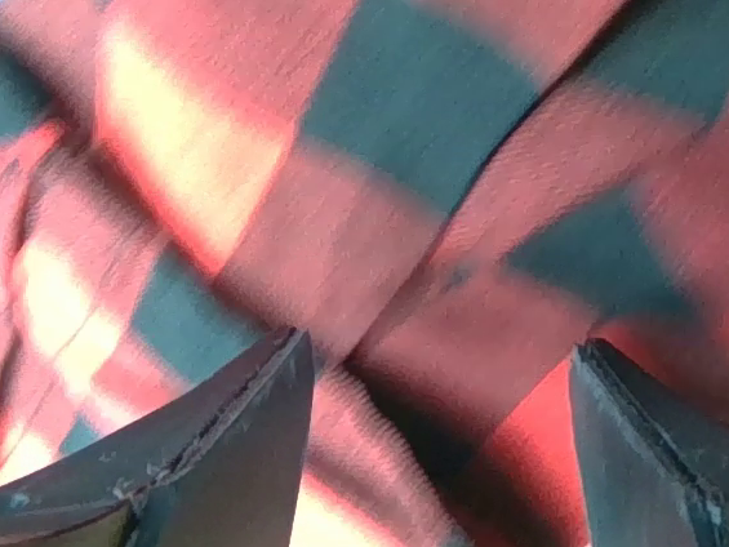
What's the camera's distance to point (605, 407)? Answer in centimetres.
11.3 centimetres
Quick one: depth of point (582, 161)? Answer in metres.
0.123 metres
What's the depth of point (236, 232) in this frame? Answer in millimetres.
161 millimetres
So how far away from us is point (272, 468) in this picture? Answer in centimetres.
12.4 centimetres
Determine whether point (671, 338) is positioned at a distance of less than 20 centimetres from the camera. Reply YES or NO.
YES
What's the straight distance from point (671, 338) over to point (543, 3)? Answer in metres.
0.057 metres
